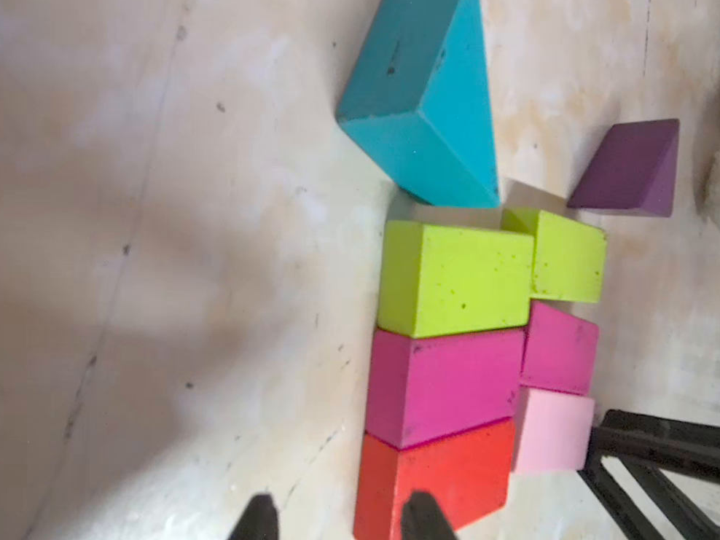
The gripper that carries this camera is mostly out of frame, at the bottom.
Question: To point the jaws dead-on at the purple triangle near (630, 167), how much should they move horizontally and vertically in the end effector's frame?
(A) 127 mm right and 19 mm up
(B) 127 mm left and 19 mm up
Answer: (A) 127 mm right and 19 mm up

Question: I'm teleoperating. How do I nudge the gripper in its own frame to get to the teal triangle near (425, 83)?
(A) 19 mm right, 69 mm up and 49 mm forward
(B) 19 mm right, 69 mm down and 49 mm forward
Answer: (A) 19 mm right, 69 mm up and 49 mm forward

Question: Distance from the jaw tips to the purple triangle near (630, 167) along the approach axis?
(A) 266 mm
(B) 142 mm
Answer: (B) 142 mm

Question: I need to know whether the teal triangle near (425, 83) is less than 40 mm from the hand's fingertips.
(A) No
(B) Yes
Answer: (A) No

